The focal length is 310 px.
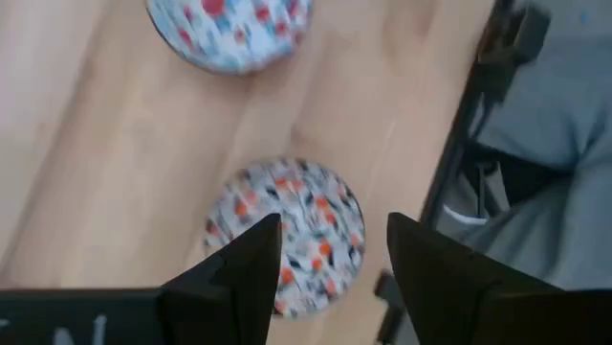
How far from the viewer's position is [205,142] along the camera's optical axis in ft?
0.90

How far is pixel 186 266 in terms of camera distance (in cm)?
27.8

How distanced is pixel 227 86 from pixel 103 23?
0.11 meters

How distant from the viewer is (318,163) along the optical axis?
29.1cm

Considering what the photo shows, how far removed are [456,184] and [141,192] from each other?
0.30 meters

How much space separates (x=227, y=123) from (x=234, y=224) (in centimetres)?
9.4

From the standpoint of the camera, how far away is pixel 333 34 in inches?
11.32

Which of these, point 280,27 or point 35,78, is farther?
point 35,78

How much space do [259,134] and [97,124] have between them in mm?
137

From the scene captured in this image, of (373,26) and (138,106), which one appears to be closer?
(138,106)

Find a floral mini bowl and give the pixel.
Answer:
(286,233)

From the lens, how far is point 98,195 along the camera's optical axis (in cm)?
26.4

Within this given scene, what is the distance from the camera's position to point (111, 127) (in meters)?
0.26

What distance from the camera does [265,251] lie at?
8.1cm

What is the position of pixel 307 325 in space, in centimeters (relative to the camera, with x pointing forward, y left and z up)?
(29.8, 0.1, -14.4)

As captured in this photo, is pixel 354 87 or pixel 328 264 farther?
pixel 354 87

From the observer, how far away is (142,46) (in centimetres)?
26.4

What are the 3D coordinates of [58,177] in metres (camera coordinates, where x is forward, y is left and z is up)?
(0.259, 0.211, -0.002)
